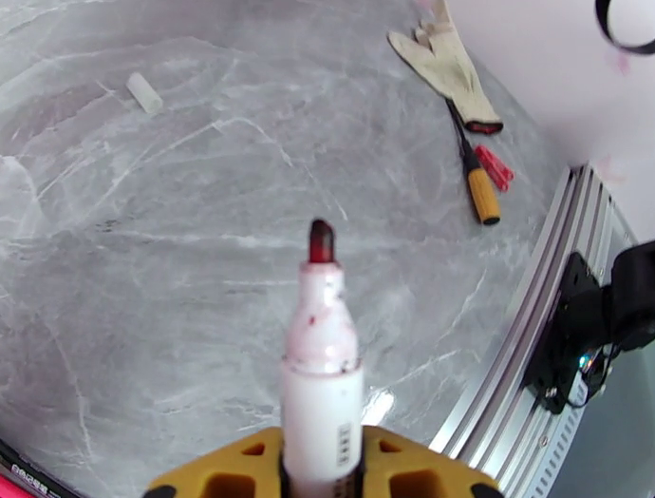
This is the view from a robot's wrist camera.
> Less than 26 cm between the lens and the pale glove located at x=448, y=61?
No.
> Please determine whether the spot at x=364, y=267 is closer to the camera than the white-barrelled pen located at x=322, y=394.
No.
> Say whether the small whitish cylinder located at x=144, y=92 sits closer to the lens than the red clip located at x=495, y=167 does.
Yes.
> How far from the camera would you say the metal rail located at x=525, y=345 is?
About 34.1 cm.
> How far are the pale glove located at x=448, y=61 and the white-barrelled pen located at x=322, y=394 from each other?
About 44.0 cm.
